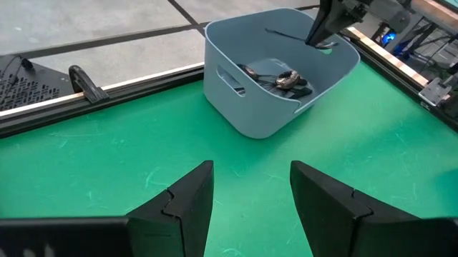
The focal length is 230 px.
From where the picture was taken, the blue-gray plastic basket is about 32.5 cm away.
